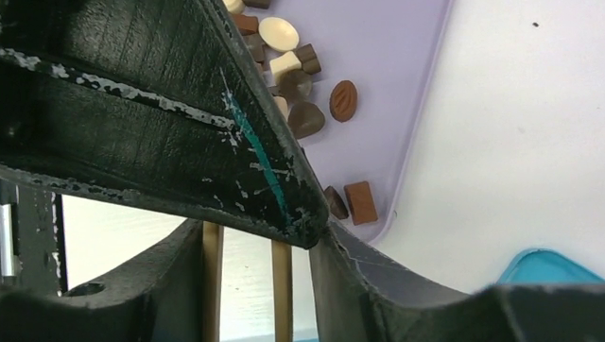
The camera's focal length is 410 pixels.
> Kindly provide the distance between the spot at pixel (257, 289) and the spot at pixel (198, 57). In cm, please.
30.1 cm
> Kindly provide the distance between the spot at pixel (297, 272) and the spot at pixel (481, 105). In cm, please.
21.7 cm
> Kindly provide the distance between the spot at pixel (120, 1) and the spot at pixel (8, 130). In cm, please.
3.4 cm
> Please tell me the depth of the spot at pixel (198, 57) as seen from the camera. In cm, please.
8.6 cm
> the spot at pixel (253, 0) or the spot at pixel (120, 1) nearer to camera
the spot at pixel (120, 1)
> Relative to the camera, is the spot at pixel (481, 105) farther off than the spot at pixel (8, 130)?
yes
